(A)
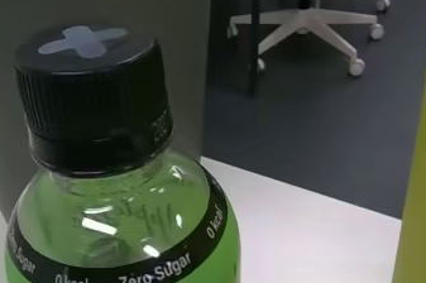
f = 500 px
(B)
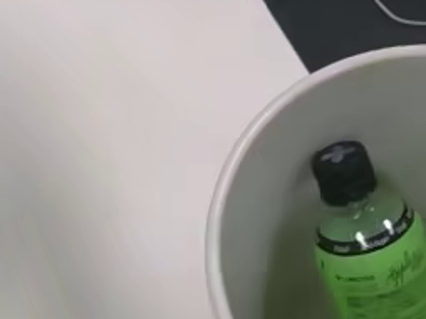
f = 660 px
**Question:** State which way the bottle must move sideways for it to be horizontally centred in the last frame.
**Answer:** Left.

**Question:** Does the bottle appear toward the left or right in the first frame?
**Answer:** Left.

